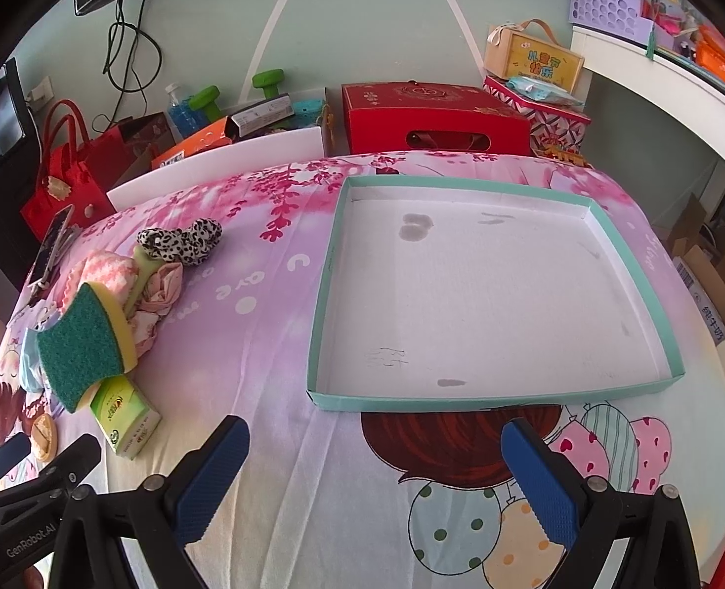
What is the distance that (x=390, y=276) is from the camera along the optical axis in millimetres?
246

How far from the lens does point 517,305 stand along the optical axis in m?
0.221

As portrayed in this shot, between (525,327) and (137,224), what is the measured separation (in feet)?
1.624

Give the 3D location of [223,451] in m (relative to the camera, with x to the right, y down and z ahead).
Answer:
(-0.046, 0.049, 0.081)

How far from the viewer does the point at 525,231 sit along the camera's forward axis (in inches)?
10.91

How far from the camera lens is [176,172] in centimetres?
39.9

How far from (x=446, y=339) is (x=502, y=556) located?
0.501 ft

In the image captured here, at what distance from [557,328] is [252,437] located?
0.783 feet

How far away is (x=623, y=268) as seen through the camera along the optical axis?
22.8 centimetres

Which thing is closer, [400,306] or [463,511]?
[463,511]

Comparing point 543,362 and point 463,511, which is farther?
point 543,362

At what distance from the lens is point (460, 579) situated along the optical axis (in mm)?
107

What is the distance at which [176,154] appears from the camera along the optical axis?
0.419m

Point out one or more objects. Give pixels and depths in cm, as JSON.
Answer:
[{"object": "teal tray", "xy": [486, 403], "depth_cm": 15.7}]

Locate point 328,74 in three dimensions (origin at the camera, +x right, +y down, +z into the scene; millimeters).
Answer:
(-82, -513, 566)

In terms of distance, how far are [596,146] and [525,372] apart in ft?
3.251

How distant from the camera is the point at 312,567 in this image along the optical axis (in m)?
0.118

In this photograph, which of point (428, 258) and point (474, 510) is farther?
point (428, 258)
